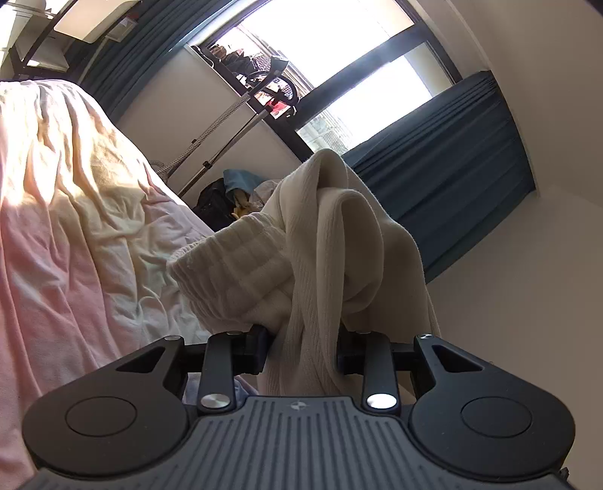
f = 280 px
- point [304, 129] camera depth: 172.4 centimetres.
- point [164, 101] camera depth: 137.4 centimetres.
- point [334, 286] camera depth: 10.1 centimetres.
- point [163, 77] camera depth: 131.2 centimetres.
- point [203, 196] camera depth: 128.9 centimetres.
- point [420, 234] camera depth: 186.7 centimetres.
